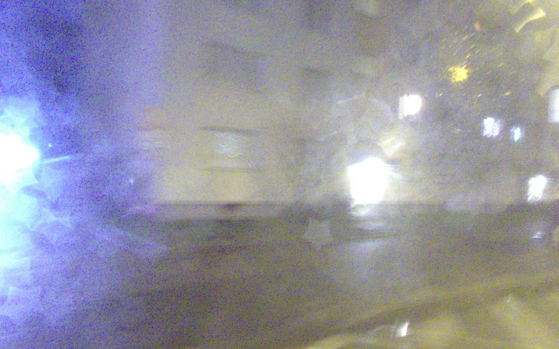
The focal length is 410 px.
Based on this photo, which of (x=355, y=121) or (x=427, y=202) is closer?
(x=355, y=121)

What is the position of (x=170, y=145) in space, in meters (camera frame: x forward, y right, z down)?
(13.11, -3.48, -0.88)

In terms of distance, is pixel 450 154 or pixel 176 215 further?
pixel 450 154

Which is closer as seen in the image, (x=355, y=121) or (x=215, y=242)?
(x=215, y=242)

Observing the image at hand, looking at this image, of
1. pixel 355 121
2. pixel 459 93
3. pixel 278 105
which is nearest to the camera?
pixel 278 105

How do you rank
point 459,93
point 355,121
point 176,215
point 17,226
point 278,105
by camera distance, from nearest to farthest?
point 17,226 → point 176,215 → point 278,105 → point 355,121 → point 459,93

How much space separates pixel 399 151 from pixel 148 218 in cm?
1257

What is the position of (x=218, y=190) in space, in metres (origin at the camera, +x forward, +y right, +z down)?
(14.16, -2.11, 0.54)

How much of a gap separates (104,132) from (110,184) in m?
2.56

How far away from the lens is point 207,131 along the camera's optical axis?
46.3 feet

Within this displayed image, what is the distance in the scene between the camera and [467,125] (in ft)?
64.7

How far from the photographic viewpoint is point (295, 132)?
49.2ft

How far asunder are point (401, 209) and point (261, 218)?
8.78 metres

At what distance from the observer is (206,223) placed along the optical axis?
1188 centimetres

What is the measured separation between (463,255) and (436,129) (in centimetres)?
1407

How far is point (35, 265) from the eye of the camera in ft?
20.6

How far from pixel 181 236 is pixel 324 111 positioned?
9.45 meters

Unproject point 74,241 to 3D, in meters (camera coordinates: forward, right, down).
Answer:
(9.03, -4.57, 1.44)

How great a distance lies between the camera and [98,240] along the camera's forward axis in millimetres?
9191

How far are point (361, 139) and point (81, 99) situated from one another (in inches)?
603

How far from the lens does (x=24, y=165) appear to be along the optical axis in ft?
124

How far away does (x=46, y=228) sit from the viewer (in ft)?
36.3

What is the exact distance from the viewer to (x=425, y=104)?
2148cm
